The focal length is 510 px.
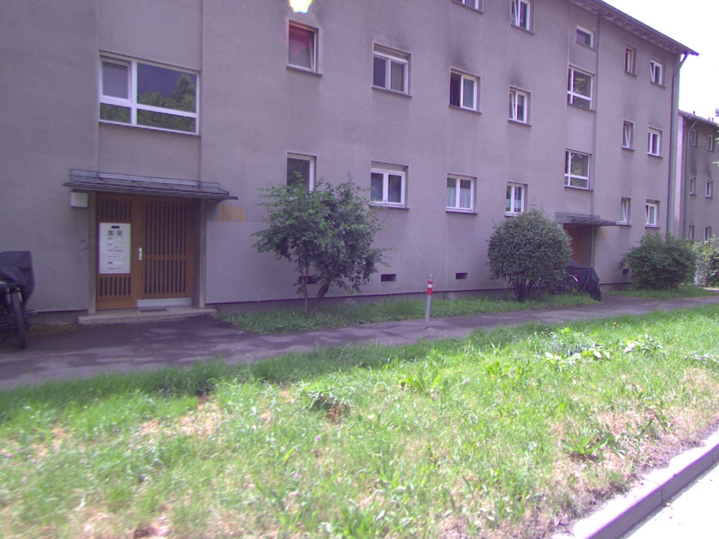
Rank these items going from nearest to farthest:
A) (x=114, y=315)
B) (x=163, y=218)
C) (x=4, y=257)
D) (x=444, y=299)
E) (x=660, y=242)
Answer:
1. (x=4, y=257)
2. (x=114, y=315)
3. (x=163, y=218)
4. (x=444, y=299)
5. (x=660, y=242)

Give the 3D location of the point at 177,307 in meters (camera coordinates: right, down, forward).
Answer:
(-3.65, 0.73, 10.32)

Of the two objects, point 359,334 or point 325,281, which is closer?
point 359,334

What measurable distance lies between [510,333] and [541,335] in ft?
1.37

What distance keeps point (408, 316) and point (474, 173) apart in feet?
19.4

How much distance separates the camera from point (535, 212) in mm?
12838

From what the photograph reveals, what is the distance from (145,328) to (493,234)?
28.9 ft

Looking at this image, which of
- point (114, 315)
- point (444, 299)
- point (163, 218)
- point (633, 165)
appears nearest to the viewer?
point (114, 315)

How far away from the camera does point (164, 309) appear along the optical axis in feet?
32.8

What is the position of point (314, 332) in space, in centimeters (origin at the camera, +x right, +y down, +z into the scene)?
(-72, 97, 808)

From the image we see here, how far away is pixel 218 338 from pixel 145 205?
3866 millimetres

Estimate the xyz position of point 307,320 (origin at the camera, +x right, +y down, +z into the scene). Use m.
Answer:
(-0.92, 0.86, 9.02)

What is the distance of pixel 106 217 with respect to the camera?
1126cm

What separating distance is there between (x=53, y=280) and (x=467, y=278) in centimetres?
981

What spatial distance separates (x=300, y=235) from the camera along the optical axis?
877 centimetres

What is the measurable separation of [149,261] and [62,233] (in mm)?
1649

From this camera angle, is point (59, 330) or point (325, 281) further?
point (325, 281)

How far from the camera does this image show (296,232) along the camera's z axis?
8892 millimetres

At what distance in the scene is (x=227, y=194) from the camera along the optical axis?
1031 centimetres

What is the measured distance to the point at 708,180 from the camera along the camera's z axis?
29.7 m

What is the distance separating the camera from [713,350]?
6.38 meters

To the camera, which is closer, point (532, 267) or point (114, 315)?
point (114, 315)

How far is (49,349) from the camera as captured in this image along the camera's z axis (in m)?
6.82
